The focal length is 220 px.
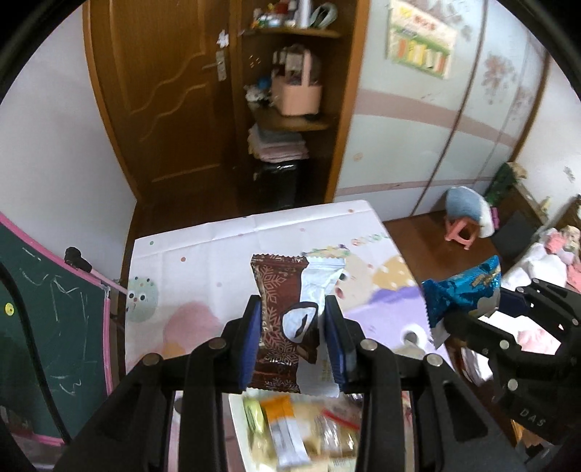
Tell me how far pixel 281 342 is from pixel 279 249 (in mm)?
392

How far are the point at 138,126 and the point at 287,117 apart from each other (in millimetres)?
955

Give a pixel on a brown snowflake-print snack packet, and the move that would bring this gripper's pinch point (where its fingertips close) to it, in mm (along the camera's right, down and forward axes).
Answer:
(278, 320), offset (-5, 4, -18)

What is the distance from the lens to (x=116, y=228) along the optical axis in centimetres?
108.7

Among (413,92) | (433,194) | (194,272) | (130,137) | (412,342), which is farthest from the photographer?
(433,194)

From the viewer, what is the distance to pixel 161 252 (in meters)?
0.481

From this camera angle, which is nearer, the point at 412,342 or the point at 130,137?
the point at 412,342

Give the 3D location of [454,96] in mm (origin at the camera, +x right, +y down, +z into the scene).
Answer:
(857, -778, 720)

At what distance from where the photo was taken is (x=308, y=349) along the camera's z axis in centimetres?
11.0

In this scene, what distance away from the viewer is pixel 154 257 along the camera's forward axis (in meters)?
0.472

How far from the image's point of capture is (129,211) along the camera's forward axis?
50.40 inches

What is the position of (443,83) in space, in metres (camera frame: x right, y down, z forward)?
(0.737, -0.778, 0.659)

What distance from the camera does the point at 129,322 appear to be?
372 mm

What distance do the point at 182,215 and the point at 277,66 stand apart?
1.126 meters

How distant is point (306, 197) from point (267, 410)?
1.175 meters

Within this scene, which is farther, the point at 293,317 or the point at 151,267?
the point at 151,267

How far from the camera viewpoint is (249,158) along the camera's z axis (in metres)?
1.435

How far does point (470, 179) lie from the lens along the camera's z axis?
4.427 ft

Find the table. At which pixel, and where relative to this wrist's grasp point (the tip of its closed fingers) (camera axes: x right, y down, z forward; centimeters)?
(203,254), offset (-19.4, -1.5, 35.3)
